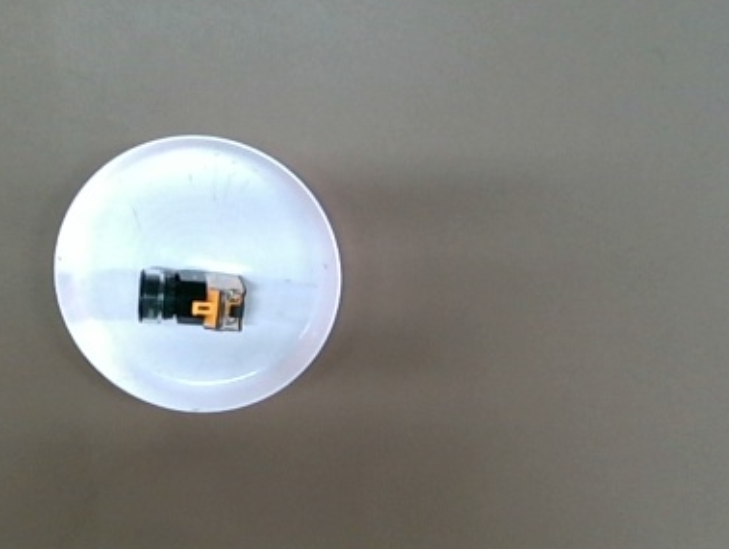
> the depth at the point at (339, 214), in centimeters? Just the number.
49.5
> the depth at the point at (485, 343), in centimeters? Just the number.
53.1
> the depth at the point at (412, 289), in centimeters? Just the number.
51.4
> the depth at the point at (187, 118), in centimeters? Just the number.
46.7
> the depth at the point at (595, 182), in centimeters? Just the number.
50.9
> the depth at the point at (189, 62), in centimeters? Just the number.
45.9
